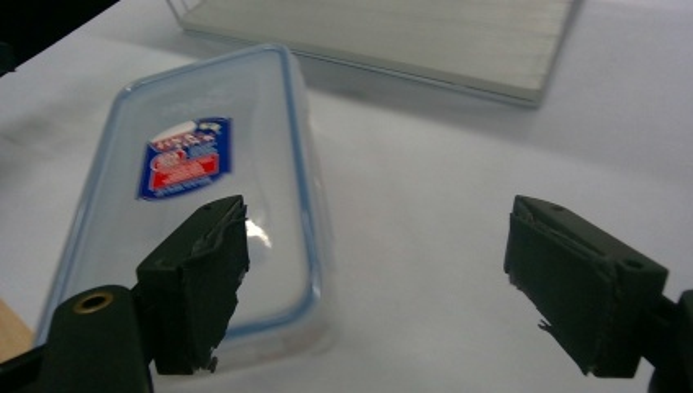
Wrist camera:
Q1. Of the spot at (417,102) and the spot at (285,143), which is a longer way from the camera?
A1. the spot at (417,102)

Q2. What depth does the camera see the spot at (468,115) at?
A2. approx. 10.4 inches

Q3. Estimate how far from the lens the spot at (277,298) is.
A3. approx. 5.7 inches

